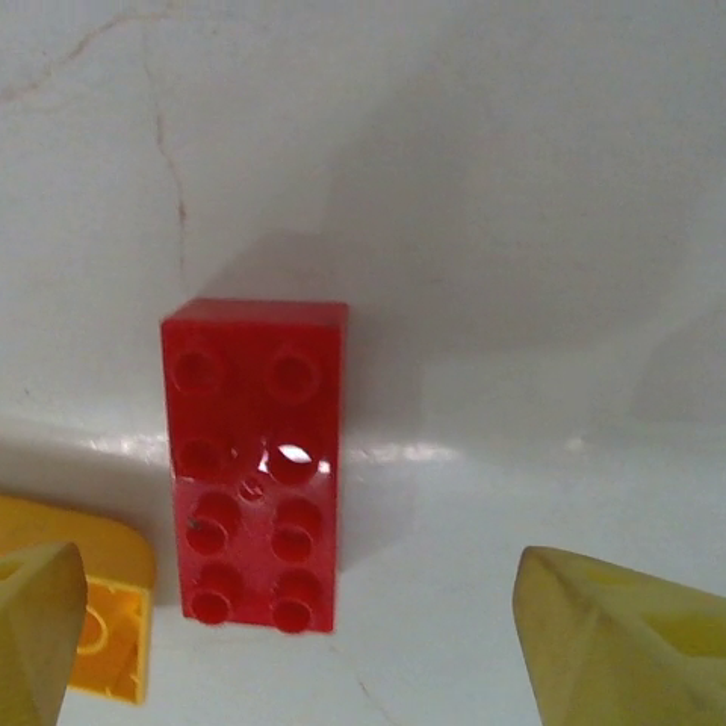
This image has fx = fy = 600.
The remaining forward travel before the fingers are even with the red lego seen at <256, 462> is 18 millimetres.
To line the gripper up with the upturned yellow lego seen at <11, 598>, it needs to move 36 millimetres to the left.
